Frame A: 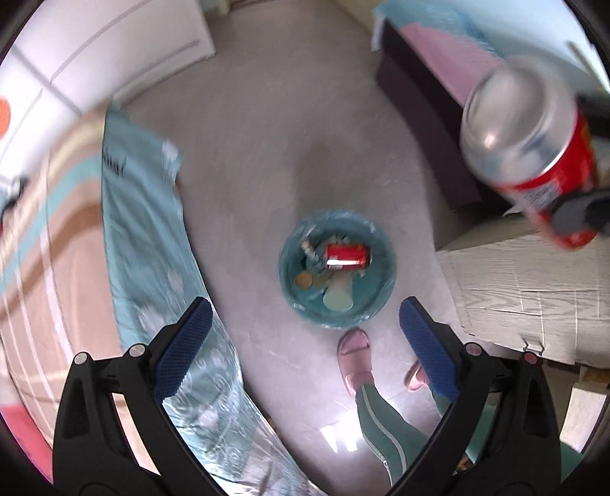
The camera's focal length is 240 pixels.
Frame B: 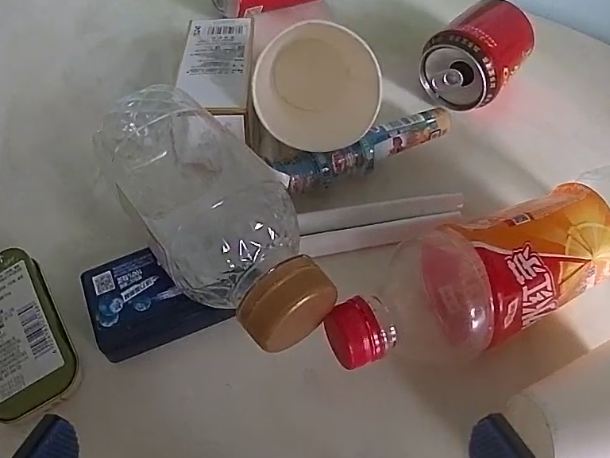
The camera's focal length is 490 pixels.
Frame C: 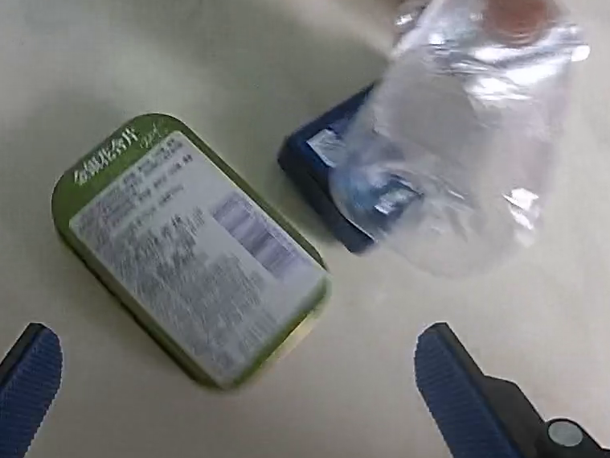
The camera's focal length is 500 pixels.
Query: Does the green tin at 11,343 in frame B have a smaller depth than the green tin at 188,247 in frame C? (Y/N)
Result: N
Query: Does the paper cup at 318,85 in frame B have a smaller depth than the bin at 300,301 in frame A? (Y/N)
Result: Y
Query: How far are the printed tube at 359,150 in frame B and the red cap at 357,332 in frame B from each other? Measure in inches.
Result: 4.9
